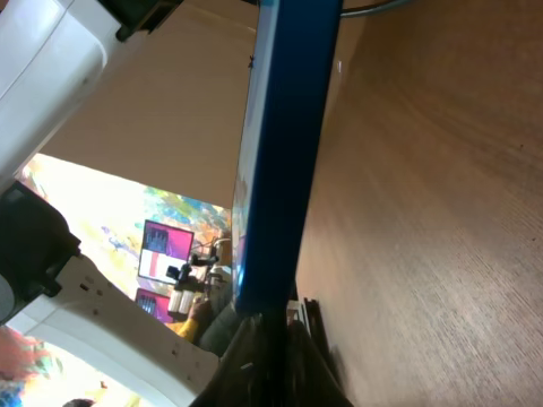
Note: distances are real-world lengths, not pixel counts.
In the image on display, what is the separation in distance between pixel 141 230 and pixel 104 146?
2.430 m

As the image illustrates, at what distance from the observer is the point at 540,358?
0.215 meters

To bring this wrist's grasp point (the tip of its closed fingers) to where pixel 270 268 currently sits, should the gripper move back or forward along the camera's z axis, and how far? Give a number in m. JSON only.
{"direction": "back", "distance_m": 0.048}

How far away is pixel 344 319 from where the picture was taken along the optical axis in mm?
475

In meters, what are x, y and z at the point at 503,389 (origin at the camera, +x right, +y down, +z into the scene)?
(0.151, 0.121, 0.232)

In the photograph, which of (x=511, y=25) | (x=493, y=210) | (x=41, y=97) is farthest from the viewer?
(x=511, y=25)

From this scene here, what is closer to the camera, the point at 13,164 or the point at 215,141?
the point at 13,164

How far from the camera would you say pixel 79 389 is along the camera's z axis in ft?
11.580

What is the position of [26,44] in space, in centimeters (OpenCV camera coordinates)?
(-13.6, -8.9, 20.6)

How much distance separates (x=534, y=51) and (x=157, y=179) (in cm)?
72.3

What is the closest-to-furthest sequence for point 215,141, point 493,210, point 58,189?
point 493,210 → point 215,141 → point 58,189

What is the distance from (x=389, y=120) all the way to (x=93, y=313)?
1.359 ft

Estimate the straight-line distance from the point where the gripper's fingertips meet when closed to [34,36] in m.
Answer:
0.214

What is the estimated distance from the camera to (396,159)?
44.8 centimetres

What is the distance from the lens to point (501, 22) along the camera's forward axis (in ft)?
1.068

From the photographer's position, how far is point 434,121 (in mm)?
389

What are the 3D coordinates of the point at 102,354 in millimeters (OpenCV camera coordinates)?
(-146, 130, 319)

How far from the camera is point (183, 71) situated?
29.65 inches

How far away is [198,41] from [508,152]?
631 mm

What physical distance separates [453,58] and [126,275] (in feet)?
10.632

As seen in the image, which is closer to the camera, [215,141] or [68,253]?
[68,253]

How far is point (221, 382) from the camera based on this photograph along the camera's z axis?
0.062 m

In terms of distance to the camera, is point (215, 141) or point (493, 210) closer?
point (493, 210)

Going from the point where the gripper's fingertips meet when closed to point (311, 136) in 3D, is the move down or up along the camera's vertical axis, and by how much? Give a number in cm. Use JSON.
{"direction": "up", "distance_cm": 4.2}

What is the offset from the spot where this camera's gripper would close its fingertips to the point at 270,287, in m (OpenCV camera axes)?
(-0.002, -0.024, -0.047)

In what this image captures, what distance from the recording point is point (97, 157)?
2.636 feet

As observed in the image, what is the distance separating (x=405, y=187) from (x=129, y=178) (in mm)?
626
